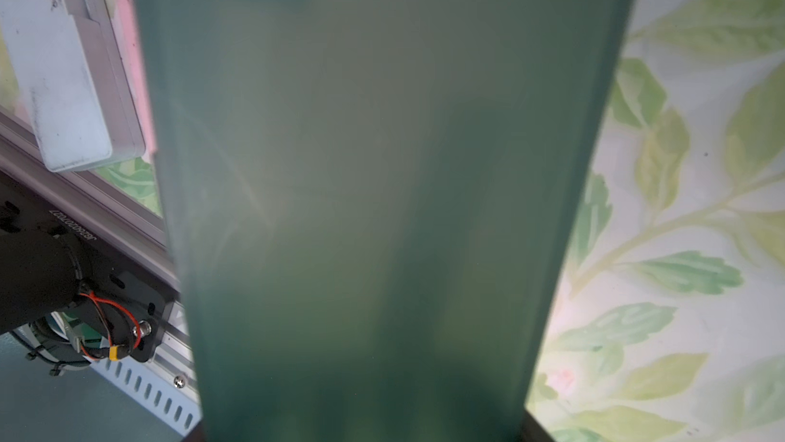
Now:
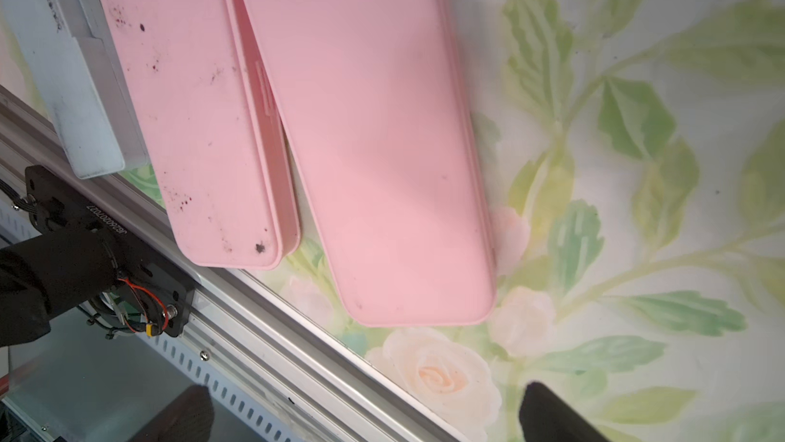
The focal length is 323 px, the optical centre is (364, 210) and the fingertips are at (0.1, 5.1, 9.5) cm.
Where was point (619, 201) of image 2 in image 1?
[623, 168]
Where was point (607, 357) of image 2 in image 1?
[622, 328]
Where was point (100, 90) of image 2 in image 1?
[93, 72]
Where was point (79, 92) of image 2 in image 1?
[68, 73]
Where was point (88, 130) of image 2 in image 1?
[71, 116]
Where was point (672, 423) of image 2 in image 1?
[688, 393]
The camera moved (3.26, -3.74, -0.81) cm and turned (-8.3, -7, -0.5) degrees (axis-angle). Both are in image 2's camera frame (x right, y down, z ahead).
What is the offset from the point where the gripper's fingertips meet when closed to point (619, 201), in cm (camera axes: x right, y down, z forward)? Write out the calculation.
In image 1: (623, 168)
Lens distortion: small
With the camera's turn undone = (623, 168) rotated by (8.3, 7, 0.5) degrees = (706, 114)
Disparity in x = 706 - 619 = 87 px
Pixels from centre = 706 - 364 = 342 px
Depth = (focal length * move right - pixels from centre * move ahead) / disparity = (323 * 3.26 - 342 * (-0.81)) / 87 = (1052.98 - (-277.02)) / 87 = 1330 / 87 = 15.3 cm
Right of the camera = (x - centre x) * depth / focal length = (619 - 364) * 15.3 / 323 = 12.1 cm
Down from the camera = (y - centre y) * depth / focal length = (201 - 210) * 15.3 / 323 = -0.4 cm
Offset = (right, down, depth) - fingertips = (12.1, -0.4, 15.3) - (0.1, 5.1, 9.5) = (12.0, -5.5, 5.8) cm
If I closed now, would that point be between the fingertips? no
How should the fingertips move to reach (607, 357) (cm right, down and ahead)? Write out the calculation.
In image 1: (622, 328)
Lens distortion: small
With the camera's turn undone = (622, 328) rotated by (8.3, 7, 0.5) degrees = (679, 290)
Disparity in x = 679 - 607 = 72 px
Pixels from centre = 679 - 364 = 315 px
Depth = (focal length * move right - pixels from centre * move ahead) / disparity = (323 * 3.26 - 315 * (-0.81)) / 72 = (1052.98 - (-255.15)) / 72 = 1308.13 / 72 = 18.2 cm
Right of the camera ~ 13.8 cm
Down from the camera ~ 7.7 cm
Offset = (right, down, depth) - fingertips = (13.8, 7.7, 18.2) - (0.1, 5.1, 9.5) = (13.7, 2.6, 8.7) cm
If I closed now, would that point be between the fingertips? no
